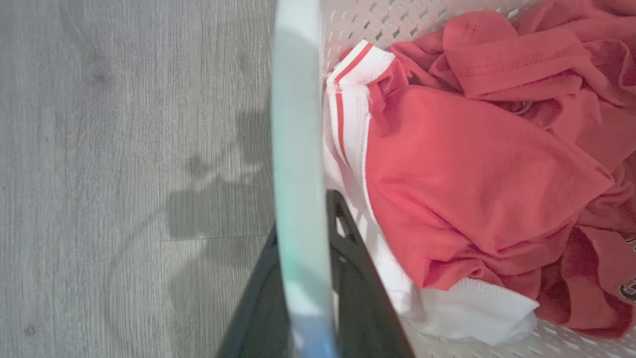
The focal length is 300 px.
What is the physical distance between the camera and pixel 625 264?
0.173 m

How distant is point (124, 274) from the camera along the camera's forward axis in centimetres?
28.9

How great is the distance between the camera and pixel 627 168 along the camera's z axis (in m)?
0.182

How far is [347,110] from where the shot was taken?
15.1 centimetres

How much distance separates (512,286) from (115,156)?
1.114 ft

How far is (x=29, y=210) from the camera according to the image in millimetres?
279

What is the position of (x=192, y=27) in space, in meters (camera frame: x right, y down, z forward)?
(-0.127, -0.154, 0.295)

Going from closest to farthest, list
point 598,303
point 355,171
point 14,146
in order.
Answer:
point 355,171 < point 598,303 < point 14,146

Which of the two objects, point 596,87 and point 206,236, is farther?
point 206,236

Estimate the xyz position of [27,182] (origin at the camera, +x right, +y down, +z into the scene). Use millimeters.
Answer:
(-276, 4, 279)

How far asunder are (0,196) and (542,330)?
45.5 centimetres

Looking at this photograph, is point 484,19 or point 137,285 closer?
point 484,19

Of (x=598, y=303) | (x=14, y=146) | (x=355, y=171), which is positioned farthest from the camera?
(x=14, y=146)

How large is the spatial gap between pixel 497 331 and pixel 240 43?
0.317 metres

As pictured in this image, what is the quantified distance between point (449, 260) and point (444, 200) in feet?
0.116

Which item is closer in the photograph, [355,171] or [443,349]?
[355,171]

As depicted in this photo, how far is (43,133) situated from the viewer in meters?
0.280

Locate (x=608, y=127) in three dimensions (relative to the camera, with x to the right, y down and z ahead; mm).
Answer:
(163, -28, 158)

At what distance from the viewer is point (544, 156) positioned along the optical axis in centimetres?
14.9

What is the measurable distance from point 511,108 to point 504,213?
59mm

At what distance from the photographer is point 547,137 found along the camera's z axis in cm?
14.8

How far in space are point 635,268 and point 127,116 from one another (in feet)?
1.360

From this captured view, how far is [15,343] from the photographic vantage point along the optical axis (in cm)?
27.9
